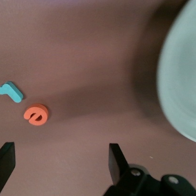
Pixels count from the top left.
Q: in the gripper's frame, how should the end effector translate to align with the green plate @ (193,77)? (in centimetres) That's 13.5 centimetres right and 6.2 centimetres up.
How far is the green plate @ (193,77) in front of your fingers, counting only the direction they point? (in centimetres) Approximately 3.4 centimetres.
